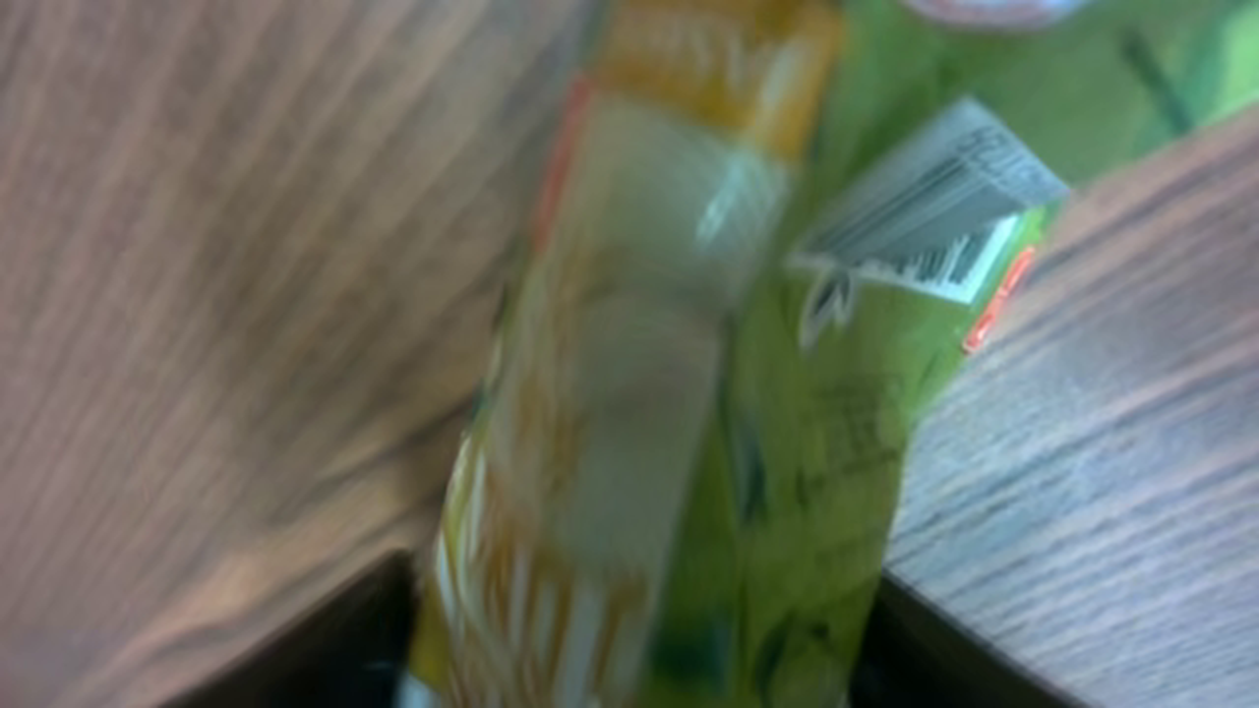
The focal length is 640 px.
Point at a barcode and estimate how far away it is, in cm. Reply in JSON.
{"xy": [964, 176], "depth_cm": 7.6}
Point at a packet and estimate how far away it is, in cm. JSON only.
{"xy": [740, 335], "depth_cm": 7.0}
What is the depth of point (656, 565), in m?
0.07
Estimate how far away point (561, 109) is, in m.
0.09
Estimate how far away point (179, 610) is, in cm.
14.1
